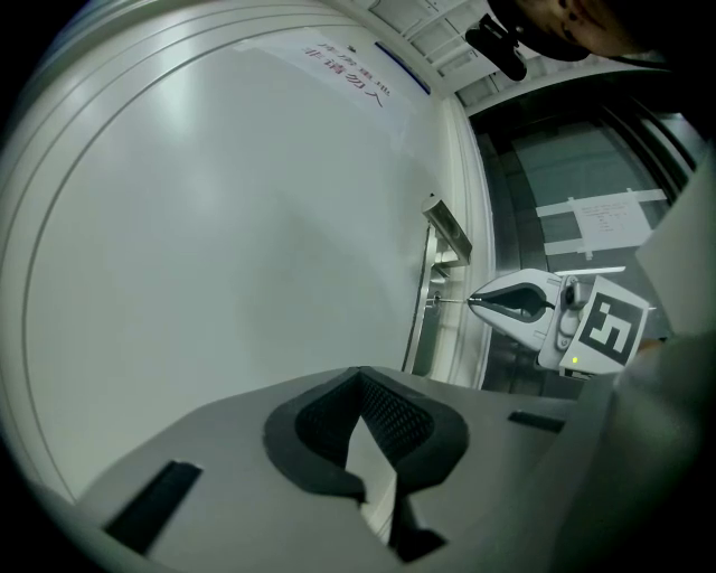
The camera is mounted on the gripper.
Input: I want to know how far the surface at (477, 383) is from the surface at (439, 223).
Output: around 31.6 centimeters
Input: How do the surface at (477, 383) and the surface at (439, 223) compare, which is closer to the camera?
Output: the surface at (439, 223)
Input: I need to know which is nearer the camera, the surface at (508, 355) or the surface at (408, 362).
Output: the surface at (408, 362)
Input: What is the true 3D distance from the surface at (244, 152) to the surface at (508, 355)?
Output: around 67.9 centimeters
Input: what is distance of the surface at (436, 259) to the camera
Output: around 24.8 centimeters
Input: Quick check: how far is the surface at (436, 259) from the surface at (408, 362)?
Output: around 16.1 centimeters
